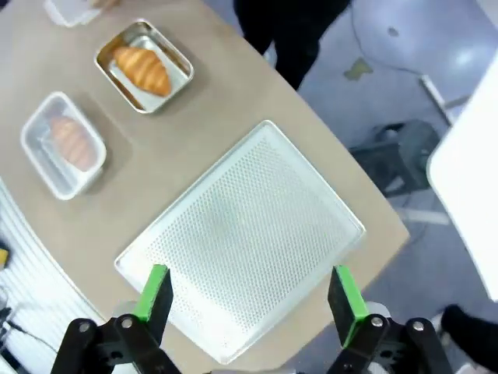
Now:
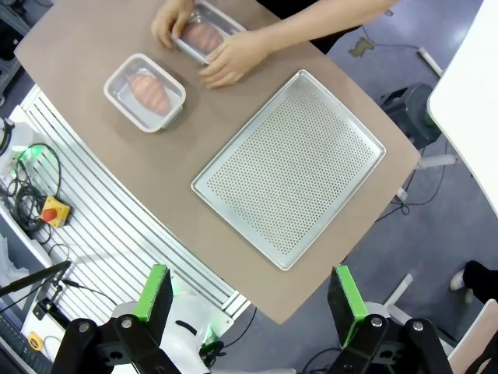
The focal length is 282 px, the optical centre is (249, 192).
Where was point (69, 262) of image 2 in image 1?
[10, 309]
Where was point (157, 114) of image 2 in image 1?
[80, 170]
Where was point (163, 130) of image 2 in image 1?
[87, 190]
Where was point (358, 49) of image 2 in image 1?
[354, 72]
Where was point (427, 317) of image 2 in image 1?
hidden
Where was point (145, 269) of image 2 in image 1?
hidden
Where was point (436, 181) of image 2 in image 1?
[425, 222]
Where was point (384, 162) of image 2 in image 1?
[362, 243]
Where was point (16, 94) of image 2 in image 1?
out of view
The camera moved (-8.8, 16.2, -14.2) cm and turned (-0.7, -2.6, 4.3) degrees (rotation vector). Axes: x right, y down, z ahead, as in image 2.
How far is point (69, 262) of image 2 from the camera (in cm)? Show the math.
Match in image 1: (10, 309)
Lens distortion: too large to triangulate
Depth by eye ≈ 71.3 cm
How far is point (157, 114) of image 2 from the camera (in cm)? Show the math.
Match in image 1: (80, 170)
Lens distortion: too large to triangulate
Depth by eye ≈ 64.5 cm
